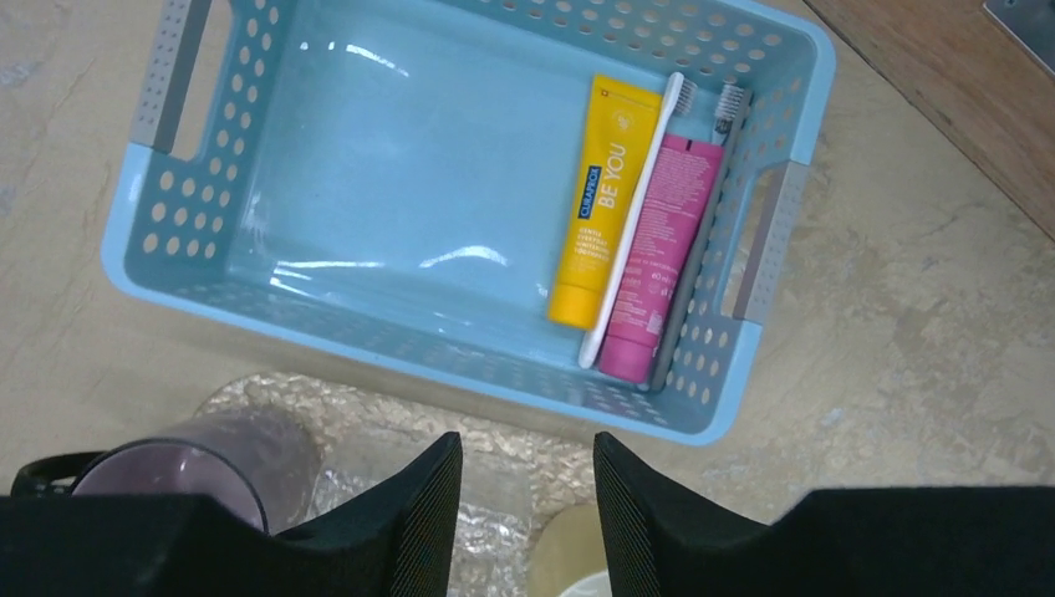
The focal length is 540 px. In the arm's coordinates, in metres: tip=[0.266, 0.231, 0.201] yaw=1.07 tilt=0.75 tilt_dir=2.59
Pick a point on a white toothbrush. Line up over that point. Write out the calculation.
White toothbrush: at (679, 93)
Spot straight below the gripper: (517, 383)
Offset right in the image ≈ 0.096 m
Offset up in the image ≈ 0.161 m
Image right, in the arm's axes = (cos(yaw), sin(yaw)) = (cos(1.07), sin(1.07)) = (0.480, 0.877)
Image up, in the arm's axes = (-sin(yaw), cos(yaw)) = (-0.877, 0.480)
Move = offset right × image right + offset up × image up = 0.096 × (0.480, 0.877) + 0.161 × (-0.877, 0.480) = (-0.095, 0.161) m
New position = tip + move = (0.266, 0.231) + (-0.095, 0.161) = (0.171, 0.392) m
Distance to move = √((-0.095)² + 0.161²) = 0.187 m
Lined up already (within 0.02 m)? 0.187 ≥ 0.02, so no
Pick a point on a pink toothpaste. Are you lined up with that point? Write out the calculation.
Pink toothpaste: at (691, 158)
Spot straight below the gripper: (517, 383)
Offset right in the image ≈ 0.106 m
Offset up in the image ≈ 0.125 m
Image right, in the arm's axes = (cos(yaw), sin(yaw)) = (cos(1.07), sin(1.07)) = (0.480, 0.877)
Image up, in the arm's axes = (-sin(yaw), cos(yaw)) = (-0.877, 0.480)
Move = offset right × image right + offset up × image up = 0.106 × (0.480, 0.877) + 0.125 × (-0.877, 0.480) = (-0.059, 0.153) m
New position = tip + move = (0.266, 0.231) + (-0.059, 0.153) = (0.207, 0.384) m
Distance to move = √((-0.059)² + 0.153²) = 0.164 m
Lined up (within 0.02 m)? 0.164 ≥ 0.02, so no
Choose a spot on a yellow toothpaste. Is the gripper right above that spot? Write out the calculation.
Yellow toothpaste: at (625, 106)
Spot straight below the gripper: (517, 383)
Offset right in the image ≈ 0.065 m
Offset up in the image ≈ 0.155 m
Image right, in the arm's axes = (cos(yaw), sin(yaw)) = (cos(1.07), sin(1.07)) = (0.480, 0.877)
Image up, in the arm's axes = (-sin(yaw), cos(yaw)) = (-0.877, 0.480)
Move = offset right × image right + offset up × image up = 0.065 × (0.480, 0.877) + 0.155 × (-0.877, 0.480) = (-0.105, 0.131) m
New position = tip + move = (0.266, 0.231) + (-0.105, 0.131) = (0.161, 0.362) m
Distance to move = √((-0.105)² + 0.131²) = 0.168 m
Lined up (within 0.02 m)? 0.168 ≥ 0.02, so no
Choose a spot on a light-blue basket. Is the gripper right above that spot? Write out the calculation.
Light-blue basket: at (353, 229)
Spot straight below the gripper: (517, 383)
Offset right in the image ≈ -0.096 m
Offset up in the image ≈ 0.083 m
Image right, in the arm's axes = (cos(yaw), sin(yaw)) = (cos(1.07), sin(1.07)) = (0.480, 0.877)
Image up, in the arm's axes = (-sin(yaw), cos(yaw)) = (-0.877, 0.480)
Move = offset right × image right + offset up × image up = -0.096 × (0.480, 0.877) + 0.083 × (-0.877, 0.480) = (-0.119, -0.044) m
New position = tip + move = (0.266, 0.231) + (-0.119, -0.044) = (0.147, 0.187) m
Distance to move = √((-0.119)² + (-0.044)²) = 0.127 m
Lined up (within 0.02 m)? 0.127 ≥ 0.02, so no
